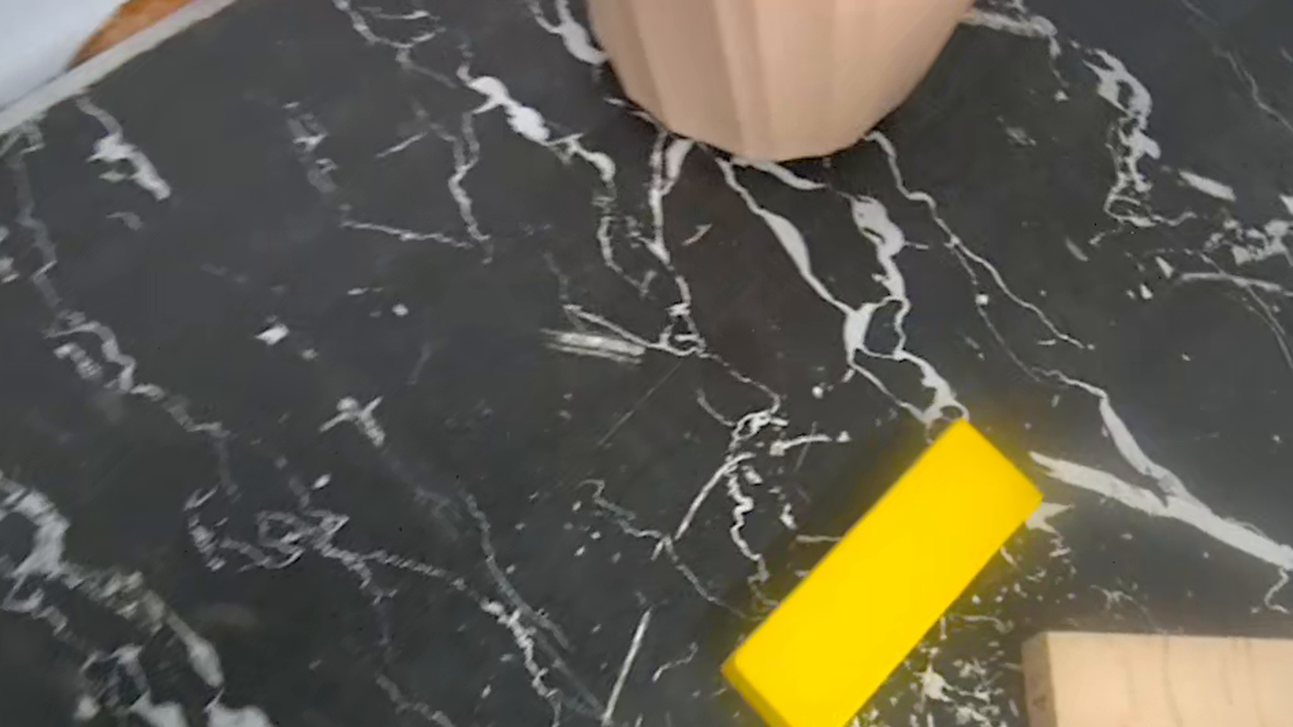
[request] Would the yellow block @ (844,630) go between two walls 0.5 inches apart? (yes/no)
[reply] No
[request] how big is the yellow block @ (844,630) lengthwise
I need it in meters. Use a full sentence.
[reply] The longest visible dimension of the yellow block @ (844,630) is 0.091 meters.
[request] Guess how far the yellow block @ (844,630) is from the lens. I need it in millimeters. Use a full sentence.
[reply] The distance from the camera to the yellow block @ (844,630) is 224 millimeters.
